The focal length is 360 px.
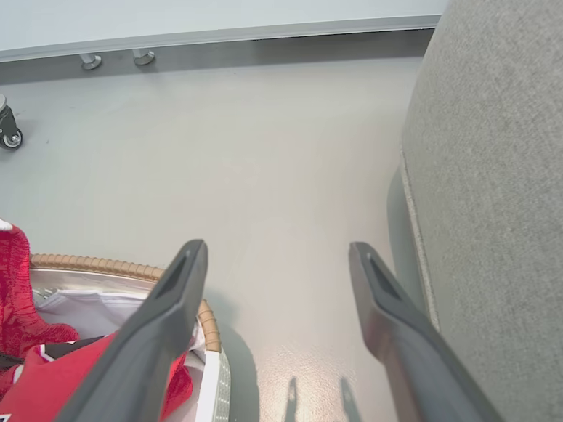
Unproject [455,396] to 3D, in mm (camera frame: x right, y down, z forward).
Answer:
(30, 33, 62)

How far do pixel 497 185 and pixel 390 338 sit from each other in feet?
0.430

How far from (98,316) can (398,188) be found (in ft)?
1.187

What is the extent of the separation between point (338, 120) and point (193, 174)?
0.219 meters

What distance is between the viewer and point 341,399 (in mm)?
336

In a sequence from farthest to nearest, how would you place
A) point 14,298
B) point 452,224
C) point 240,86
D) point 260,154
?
1. point 240,86
2. point 260,154
3. point 14,298
4. point 452,224

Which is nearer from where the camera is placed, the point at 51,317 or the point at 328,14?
the point at 51,317

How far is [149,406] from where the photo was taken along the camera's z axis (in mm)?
64

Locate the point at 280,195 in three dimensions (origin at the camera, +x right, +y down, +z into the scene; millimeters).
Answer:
(-2, -19, 460)

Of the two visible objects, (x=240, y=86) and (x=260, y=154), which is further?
(x=240, y=86)

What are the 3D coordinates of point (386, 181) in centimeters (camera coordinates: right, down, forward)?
(13.2, -3.7, 45.7)

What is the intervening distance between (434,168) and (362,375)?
21.4 cm

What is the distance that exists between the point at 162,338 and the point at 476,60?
210 millimetres

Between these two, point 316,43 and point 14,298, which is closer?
point 14,298

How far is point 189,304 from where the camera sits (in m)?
0.085

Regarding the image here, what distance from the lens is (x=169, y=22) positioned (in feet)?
1.692

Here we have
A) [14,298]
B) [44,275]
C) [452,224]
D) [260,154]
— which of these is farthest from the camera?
[260,154]

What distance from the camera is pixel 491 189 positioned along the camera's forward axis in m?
0.179

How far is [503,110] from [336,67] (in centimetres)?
44.2

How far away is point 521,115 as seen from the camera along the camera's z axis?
0.162 m

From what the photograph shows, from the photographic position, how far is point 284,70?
583mm

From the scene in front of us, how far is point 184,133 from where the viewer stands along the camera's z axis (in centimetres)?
53.3

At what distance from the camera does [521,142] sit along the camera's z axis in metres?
0.160
